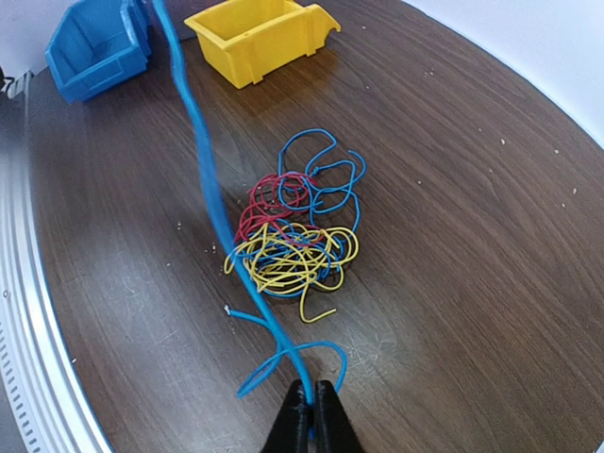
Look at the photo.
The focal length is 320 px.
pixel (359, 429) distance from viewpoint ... 212mm
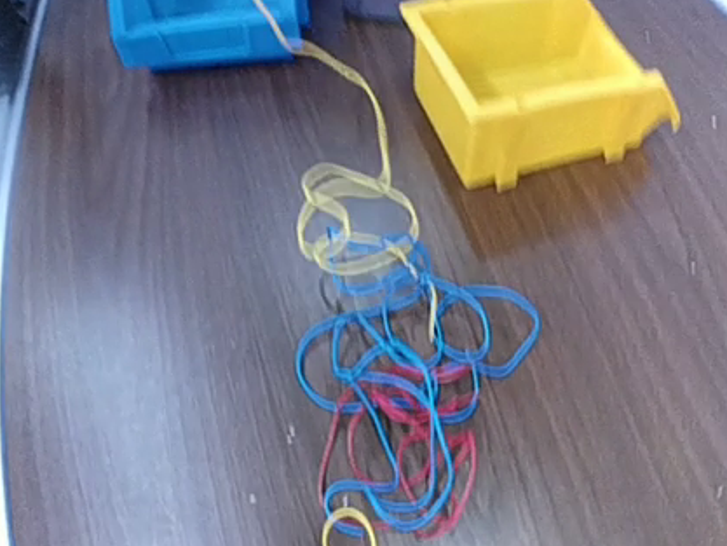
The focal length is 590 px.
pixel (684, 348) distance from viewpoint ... 325mm
